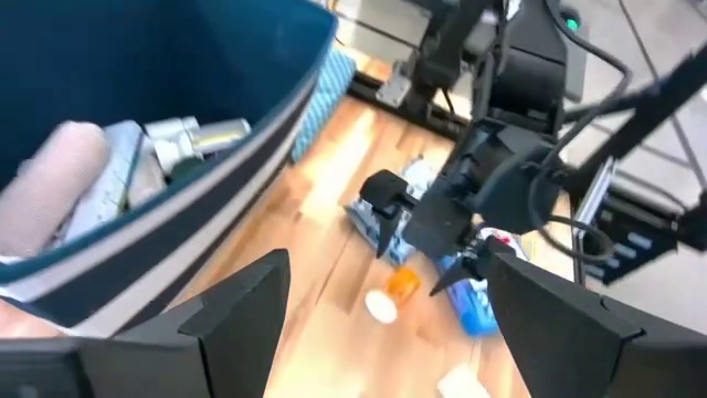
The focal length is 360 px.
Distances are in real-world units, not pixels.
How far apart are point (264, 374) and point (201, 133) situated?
476mm

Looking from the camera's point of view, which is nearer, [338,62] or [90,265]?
[90,265]

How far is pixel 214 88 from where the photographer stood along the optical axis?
0.529 metres

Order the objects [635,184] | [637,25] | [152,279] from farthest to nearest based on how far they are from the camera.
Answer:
[637,25] → [635,184] → [152,279]

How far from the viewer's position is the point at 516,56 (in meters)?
0.299

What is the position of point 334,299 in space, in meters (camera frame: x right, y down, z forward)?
(-0.029, 0.125, 0.466)

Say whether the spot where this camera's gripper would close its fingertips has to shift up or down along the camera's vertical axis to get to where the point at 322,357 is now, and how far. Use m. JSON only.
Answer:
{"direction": "down", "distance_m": 0.162}

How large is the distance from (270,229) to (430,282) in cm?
24.2

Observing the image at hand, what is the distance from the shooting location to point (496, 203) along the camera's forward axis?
0.927 feet

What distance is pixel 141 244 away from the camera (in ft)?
0.781

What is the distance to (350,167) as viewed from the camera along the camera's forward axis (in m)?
0.622

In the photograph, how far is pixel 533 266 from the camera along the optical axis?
0.092 meters

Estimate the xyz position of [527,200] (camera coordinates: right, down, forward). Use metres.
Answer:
(0.134, -0.002, 0.281)

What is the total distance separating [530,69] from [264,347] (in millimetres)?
311

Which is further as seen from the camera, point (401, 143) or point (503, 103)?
point (401, 143)

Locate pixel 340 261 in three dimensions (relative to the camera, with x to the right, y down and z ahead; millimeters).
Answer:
(-22, 82, 502)

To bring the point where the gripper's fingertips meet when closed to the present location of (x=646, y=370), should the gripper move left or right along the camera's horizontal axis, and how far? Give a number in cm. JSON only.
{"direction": "right", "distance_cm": 3.5}

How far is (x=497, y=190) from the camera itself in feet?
0.911

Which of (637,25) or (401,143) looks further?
(637,25)

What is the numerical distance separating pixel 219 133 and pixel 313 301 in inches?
10.55

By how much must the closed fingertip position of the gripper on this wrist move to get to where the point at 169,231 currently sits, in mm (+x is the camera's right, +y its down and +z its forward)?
(-145, 2, 148)

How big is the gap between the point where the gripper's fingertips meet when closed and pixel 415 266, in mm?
432

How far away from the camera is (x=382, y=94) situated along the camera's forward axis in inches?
29.10

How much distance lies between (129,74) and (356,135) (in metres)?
0.368

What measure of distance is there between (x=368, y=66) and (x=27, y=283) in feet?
2.499

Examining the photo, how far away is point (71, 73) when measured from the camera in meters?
0.409

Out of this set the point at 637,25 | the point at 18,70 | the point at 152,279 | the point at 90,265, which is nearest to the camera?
the point at 90,265
